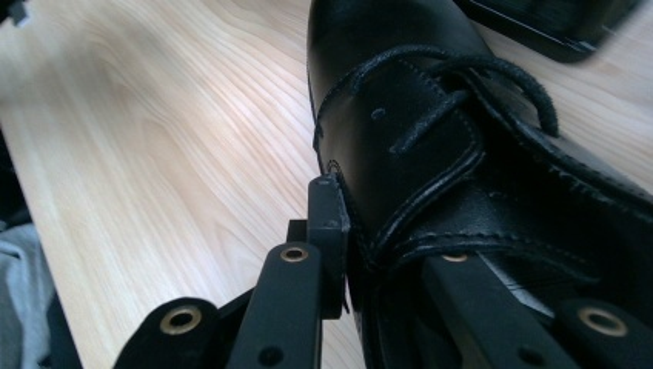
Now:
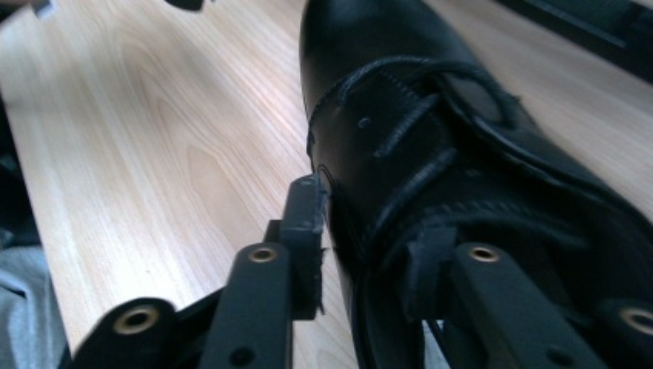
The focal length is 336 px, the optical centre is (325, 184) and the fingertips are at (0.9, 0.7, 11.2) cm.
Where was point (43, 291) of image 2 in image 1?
[34, 253]
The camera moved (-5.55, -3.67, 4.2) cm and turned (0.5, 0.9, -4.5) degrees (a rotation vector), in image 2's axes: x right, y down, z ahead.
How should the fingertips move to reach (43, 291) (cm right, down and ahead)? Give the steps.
Match in image 1: (34, 253)
Lens distortion: small
Corrected for the turn = (34, 253) rotated by (-0.5, -0.9, 4.5) degrees = (19, 233)
Parallax in y = 233 - 291 = -58 px
Pixels from centre = 233 - 184 = 49 px
Depth = (focal length × move down - pixels from centre × move ahead) / parallax = (336 × (-3.67) - 49 × 4.2) / (-58) = (-1233.12 - 205.8) / (-58) = -1438.92 / (-58) = 24.8 cm
Right of the camera ≈ -21.0 cm
Down from the camera ≈ 8.0 cm
Offset = (right, down, depth) - fingertips = (-21.0, 8.0, 24.8) - (0.9, 0.7, 11.2) = (-21.9, 7.3, 13.6) cm
If I closed now, would that point be between the fingertips? no
